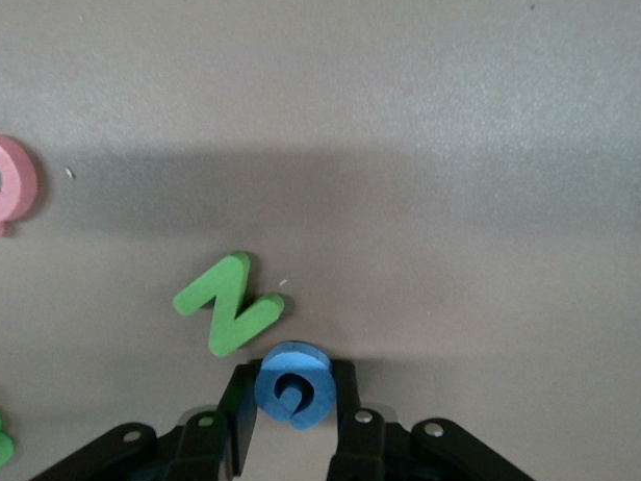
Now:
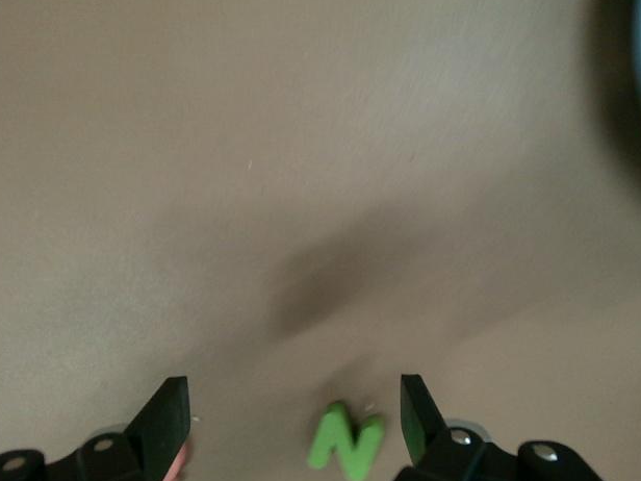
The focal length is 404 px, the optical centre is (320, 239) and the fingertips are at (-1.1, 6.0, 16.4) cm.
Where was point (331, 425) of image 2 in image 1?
[225, 272]
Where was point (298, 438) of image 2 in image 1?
[177, 268]
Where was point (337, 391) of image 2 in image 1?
[256, 241]
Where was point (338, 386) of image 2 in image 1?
[261, 236]
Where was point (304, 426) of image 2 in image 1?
[193, 258]
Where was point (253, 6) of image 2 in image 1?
out of view
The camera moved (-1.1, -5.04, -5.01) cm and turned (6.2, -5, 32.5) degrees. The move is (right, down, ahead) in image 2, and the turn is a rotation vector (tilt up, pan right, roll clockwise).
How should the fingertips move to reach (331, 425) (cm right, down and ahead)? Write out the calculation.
Match in image 1: (225, 272)
Lens distortion: small
With the camera's turn undone = (225, 272) rotated by (-6.2, 5, -32.5) degrees = (303, 350)
Parallax in y = 350 − 425 = -75 px
Pixels from centre = 350 − 239 = 111 px
Depth = (focal length × move down − pixels from centre × move ahead) / parallax = (404 × (-5.04) − 111 × (-5.01)) / (-75) = (-2036.16 − (-556.11)) / (-75) = -1480.05 / (-75) = 19.7 cm
Right of the camera = (x − centre x) × depth / focal length = (331 − 320) × 19.7 / 404 = 0.5 cm
Down from the camera = (y − centre y) × depth / focal length = (425 − 239) × 19.7 / 404 = 9.1 cm
From the fingertips = (right, down, depth) − fingertips = (0.5, 9.1, 19.7) − (-1.1, 6.0, 16.4) = (1.6, 3.1, 3.3) cm
Between the fingers? no
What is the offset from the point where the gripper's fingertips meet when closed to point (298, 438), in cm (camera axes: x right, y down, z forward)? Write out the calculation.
Match in image 1: (177, 268)
Lens distortion: small
With the camera's turn undone = (177, 268) rotated by (-6.2, 5, -32.5) degrees = (261, 372)
Parallax in y = 372 − 438 = -66 px
Pixels from centre = 372 − 239 = 133 px
Depth = (focal length × move down − pixels from centre × move ahead) / parallax = (404 × (-5.04) − 133 × (-5.01)) / (-66) = (-2036.16 − (-666.33)) / (-66) = -1369.83 / (-66) = 20.8 cm
Right of the camera ≈ -1.2 cm
Down from the camera ≈ 10.4 cm
From the fingertips = (right, down, depth) − fingertips = (-1.2, 10.4, 20.8) − (-1.1, 6.0, 16.4) = (-0.1, 4.4, 4.4) cm
Between the fingers? no
